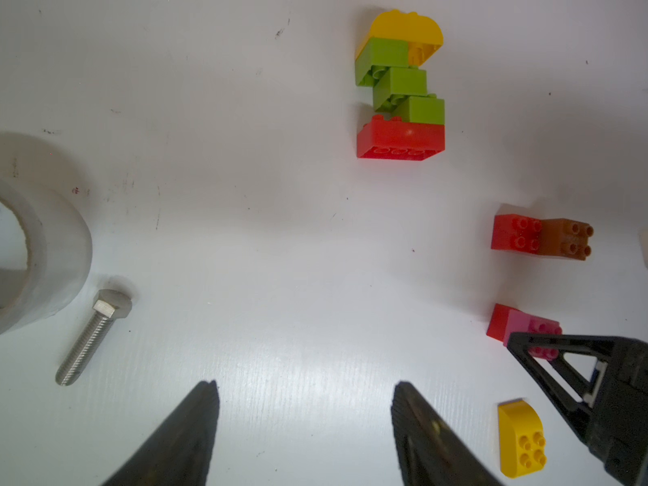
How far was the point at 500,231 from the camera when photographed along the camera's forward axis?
0.894 feet

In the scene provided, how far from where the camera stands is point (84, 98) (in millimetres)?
184

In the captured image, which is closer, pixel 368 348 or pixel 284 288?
pixel 284 288

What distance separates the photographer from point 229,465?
0.214m

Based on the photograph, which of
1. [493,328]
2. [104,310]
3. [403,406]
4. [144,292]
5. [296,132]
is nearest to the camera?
[403,406]

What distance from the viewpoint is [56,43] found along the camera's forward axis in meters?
0.178

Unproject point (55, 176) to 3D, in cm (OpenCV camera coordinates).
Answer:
(-19.1, -4.4, 17.9)

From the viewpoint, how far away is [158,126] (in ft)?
0.646

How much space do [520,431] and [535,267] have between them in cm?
14.8

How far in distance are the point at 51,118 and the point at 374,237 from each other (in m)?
0.258

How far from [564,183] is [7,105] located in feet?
1.604

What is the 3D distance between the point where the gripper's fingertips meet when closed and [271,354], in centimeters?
13.7

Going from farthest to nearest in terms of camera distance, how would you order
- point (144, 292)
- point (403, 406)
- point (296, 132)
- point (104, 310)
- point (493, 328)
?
point (493, 328) > point (296, 132) > point (144, 292) > point (104, 310) > point (403, 406)

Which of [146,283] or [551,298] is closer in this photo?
[146,283]

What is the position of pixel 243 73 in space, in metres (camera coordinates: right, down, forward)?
(-0.065, -0.128, 0.214)

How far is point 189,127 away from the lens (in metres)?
0.203

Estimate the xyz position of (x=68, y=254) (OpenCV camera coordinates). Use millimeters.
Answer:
(-164, 7, 162)

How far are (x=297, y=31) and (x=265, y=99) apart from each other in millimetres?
62

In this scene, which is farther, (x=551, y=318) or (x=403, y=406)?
(x=551, y=318)

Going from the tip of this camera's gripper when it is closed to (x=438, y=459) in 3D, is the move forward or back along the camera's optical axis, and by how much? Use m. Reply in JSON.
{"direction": "back", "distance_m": 0.030}

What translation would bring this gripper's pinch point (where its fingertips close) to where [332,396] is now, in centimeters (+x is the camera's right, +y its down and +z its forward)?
(1.3, 7.4, 14.1)

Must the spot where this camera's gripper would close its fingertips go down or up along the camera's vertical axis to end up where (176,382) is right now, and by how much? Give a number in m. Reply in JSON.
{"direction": "down", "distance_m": 0.051}

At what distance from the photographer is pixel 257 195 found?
0.714 ft

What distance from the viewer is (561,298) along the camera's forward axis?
0.303 m

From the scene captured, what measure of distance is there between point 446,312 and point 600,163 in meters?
0.237

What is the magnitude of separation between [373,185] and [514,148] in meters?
0.157

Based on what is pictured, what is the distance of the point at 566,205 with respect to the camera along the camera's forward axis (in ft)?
0.998
